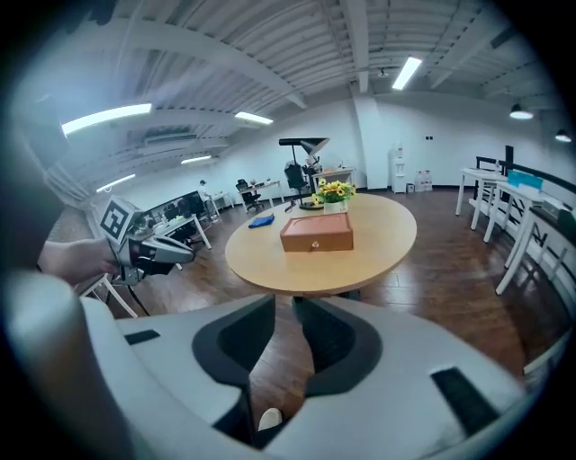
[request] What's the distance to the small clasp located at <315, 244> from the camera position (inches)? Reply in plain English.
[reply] The range from the camera to the small clasp located at <315, 244> is 18.4in.
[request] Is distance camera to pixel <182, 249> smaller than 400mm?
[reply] Yes
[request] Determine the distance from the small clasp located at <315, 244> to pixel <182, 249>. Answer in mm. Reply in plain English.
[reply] Going straight from the small clasp located at <315, 244> to pixel <182, 249> covers 387mm.
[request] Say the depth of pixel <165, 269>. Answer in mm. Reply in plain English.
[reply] From the viewpoint of this photo, pixel <165, 269> is 226mm away.
